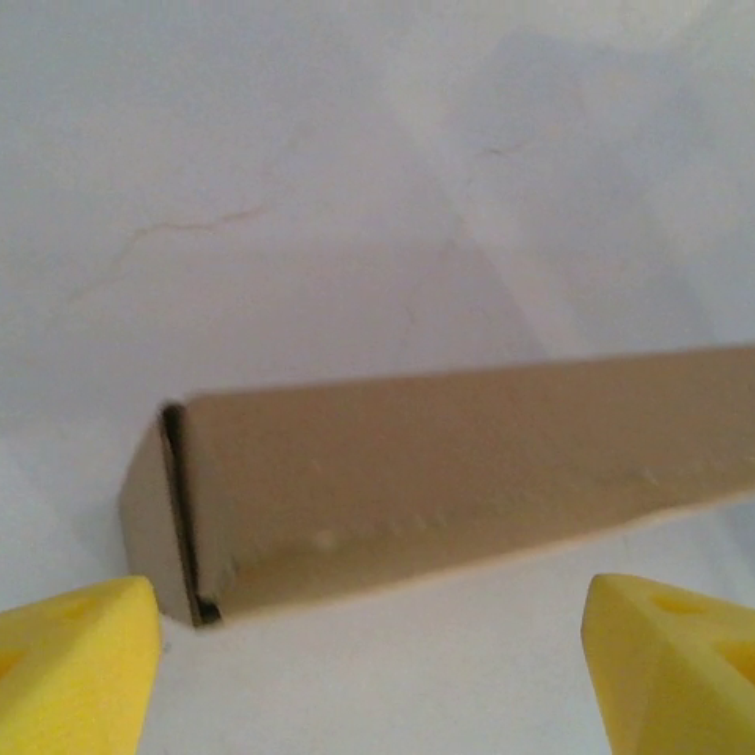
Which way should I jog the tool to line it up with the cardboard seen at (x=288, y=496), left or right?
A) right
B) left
B
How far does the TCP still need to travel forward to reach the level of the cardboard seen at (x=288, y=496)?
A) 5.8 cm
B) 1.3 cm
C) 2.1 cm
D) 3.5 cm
D
